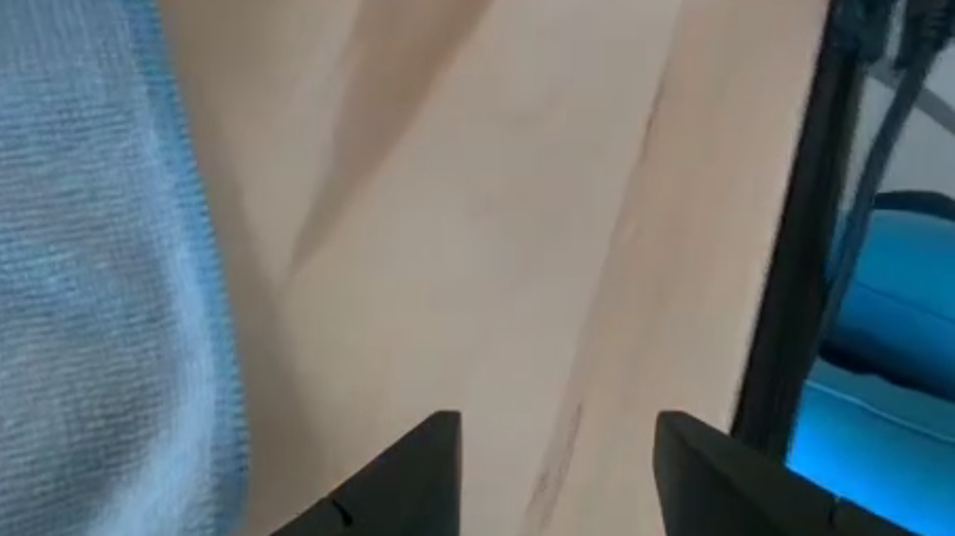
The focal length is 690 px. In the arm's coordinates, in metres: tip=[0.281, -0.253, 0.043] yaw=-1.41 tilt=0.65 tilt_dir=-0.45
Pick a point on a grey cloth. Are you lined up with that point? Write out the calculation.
Grey cloth: pixel (39, 437)
Where the gripper would land, going straight down: (457, 446)
Gap right in the picture ≈ -0.083 m
Gap up in the picture ≈ 0.002 m
Picture right, in the arm's axes = (cos(yaw), sin(yaw)) = (cos(-1.41), sin(-1.41)) = (0.160, -0.987)
Picture up, in the arm's axes = (-sin(yaw), cos(yaw)) = (0.987, 0.160)
Move = gap right × picture right + gap up × picture up = -0.083 × (0.160, -0.987) + 0.002 × (0.987, 0.160) = (-0.011, 0.082) m
New position = tip + move = (0.281, -0.253) + (-0.011, 0.082) = (0.270, -0.171) m
Distance to move = √((-0.011)² + 0.082²) = 0.083 m
Lined up (within 0.02 m)? 0.083 ≥ 0.02, so no
